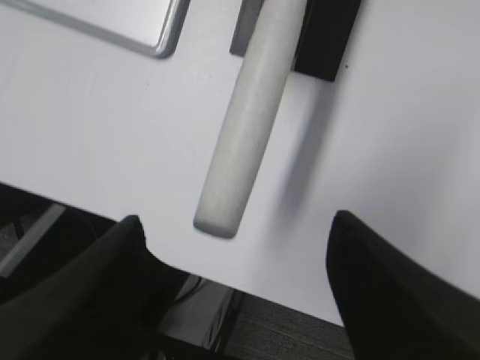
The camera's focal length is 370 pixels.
the pale knife handle at column 251, row 120 alignment move from the gripper's centerline (millimeters; count left and down as positive) = (-5, -34)
the black knife stand at column 326, row 37 alignment move from the gripper's centerline (millimeters; use signs: + is left and down) = (-65, -48)
the pale knife handle at column 251, row 120 approach depth from the jaw tips (millimeters) = 24
the black knife stand at column 326, row 37 forward separation from the jaw tips along the gripper's pointing direction (millimeters) = 171
